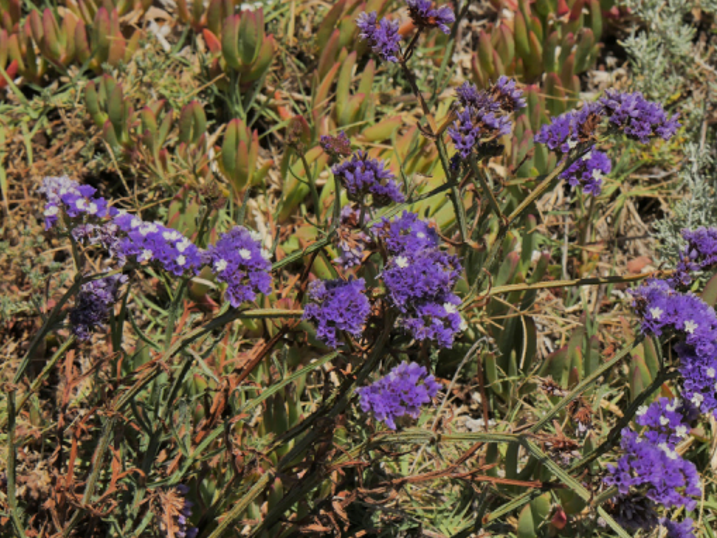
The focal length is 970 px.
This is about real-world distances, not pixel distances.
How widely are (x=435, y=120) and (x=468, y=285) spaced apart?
913 millimetres

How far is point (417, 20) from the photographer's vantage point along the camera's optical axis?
245 centimetres

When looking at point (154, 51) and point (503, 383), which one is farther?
point (154, 51)

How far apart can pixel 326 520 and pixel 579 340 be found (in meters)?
1.06

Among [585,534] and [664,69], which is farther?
[664,69]

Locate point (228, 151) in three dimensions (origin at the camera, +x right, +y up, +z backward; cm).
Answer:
(-48, 44, -360)

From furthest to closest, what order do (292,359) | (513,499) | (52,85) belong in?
(52,85) > (292,359) > (513,499)

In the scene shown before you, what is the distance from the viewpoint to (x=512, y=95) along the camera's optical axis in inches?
95.4

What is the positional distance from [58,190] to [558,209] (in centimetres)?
218

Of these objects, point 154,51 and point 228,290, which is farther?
point 154,51

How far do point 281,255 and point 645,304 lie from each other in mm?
1615

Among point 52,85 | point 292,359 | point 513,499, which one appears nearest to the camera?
point 513,499

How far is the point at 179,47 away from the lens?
165 inches

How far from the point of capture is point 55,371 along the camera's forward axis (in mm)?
3351

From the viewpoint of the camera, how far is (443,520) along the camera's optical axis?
9.74ft

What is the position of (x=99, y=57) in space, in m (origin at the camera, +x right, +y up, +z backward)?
(-1.07, 0.87, -4.00)

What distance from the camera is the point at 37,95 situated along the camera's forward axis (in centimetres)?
414

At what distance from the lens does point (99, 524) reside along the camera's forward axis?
2873 mm

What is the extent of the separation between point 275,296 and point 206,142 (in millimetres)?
840

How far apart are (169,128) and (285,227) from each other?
635mm

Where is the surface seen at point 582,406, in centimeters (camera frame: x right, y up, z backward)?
(58, -36, -251)

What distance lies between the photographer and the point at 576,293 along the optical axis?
11.7ft

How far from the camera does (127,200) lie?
3.69 m
